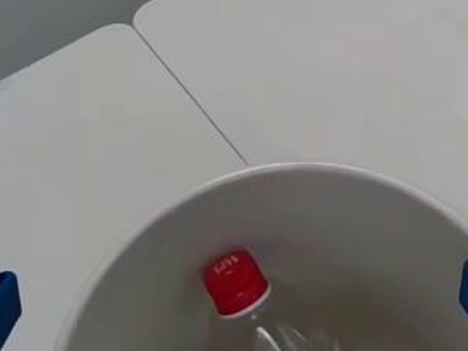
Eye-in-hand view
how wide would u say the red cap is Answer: 1.2 inches
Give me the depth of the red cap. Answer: 12.4 inches
